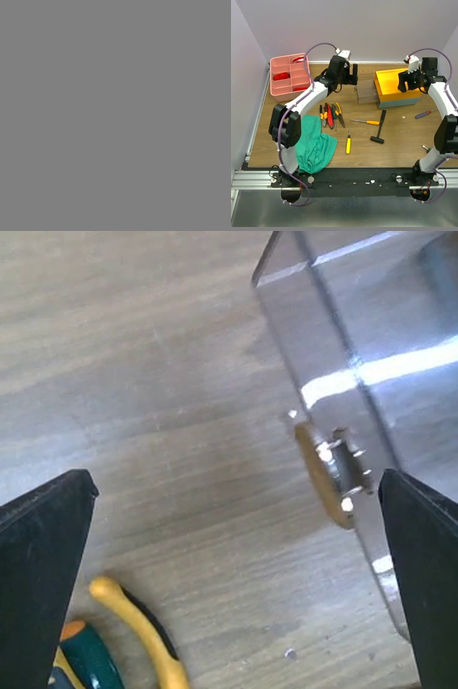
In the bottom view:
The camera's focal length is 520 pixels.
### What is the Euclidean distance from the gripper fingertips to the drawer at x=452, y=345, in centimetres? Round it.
It's 21 centimetres.

